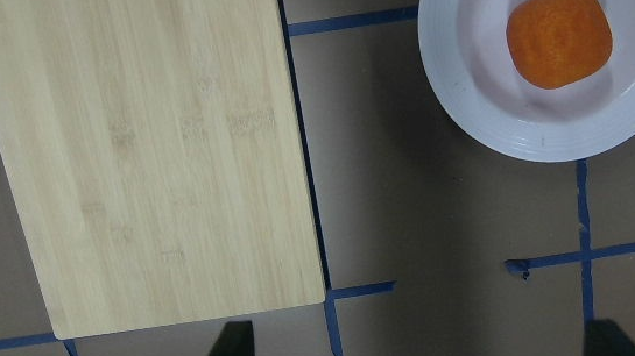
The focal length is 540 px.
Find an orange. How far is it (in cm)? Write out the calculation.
Location: (559, 38)
Edges: (511, 57), (604, 17)
Span in the image = sqrt((604 - 511)**2 + (57 - 17)**2) = 101 px
True span ~ 7.2 cm
Depth = focal length * true span / span in the image = 540 * 7.2 / 101 = 38.5 cm
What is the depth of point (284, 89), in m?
0.44
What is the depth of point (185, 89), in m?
0.43
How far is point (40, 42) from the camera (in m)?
0.42
